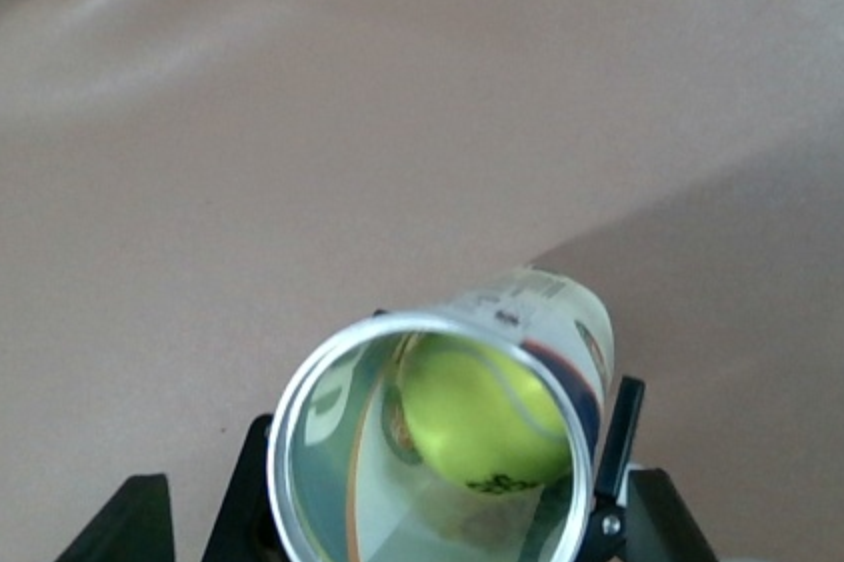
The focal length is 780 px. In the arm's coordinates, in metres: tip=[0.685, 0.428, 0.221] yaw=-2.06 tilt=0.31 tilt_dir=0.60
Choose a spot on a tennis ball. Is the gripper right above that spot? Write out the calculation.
Tennis ball: pixel (483, 421)
Going straight down, the gripper lands at: (441, 443)
Error right in the picture ≈ 0.010 m
Error up in the picture ≈ 0.007 m
Picture right, in the arm's axes = (cos(yaw), sin(yaw)) = (cos(-2.06), sin(-2.06)) = (-0.470, -0.883)
Picture up, in the arm's axes = (-sin(yaw), cos(yaw)) = (0.883, -0.470)
Move = error right · picture right + error up · picture up = 0.010 · (-0.470, -0.883) + 0.007 · (0.883, -0.470) = (0.001, -0.012) m
Goal = tip + move = (0.685, 0.428) + (0.001, -0.012) = (0.686, 0.416) m
Distance to move = √(0.001² + (-0.012)²) = 0.012 m
Lined up (within 0.02 m)? 0.012 < 0.02, so yes
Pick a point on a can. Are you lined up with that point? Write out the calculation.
Can: pixel (435, 559)
Going straight down, the gripper lands at: (441, 443)
Error right in the picture ≈ 0.000 m
Error up in the picture ≈ -0.025 m
Picture right, in the arm's axes = (cos(yaw), sin(yaw)) = (cos(-2.06), sin(-2.06)) = (-0.470, -0.883)
Picture up, in the arm's axes = (-sin(yaw), cos(yaw)) = (0.883, -0.470)
Move = error right · picture right + error up · picture up = 0.000 · (-0.470, -0.883) + (-0.025) · (0.883, -0.470) = (-0.022, 0.012) m
Goal = tip + move = (0.685, 0.428) + (-0.022, 0.012) = (0.663, 0.440) m
Distance to move = √((-0.022)² + 0.012²) = 0.025 m
Lined up (within 0.02 m)? 0.025 ≥ 0.02, so no
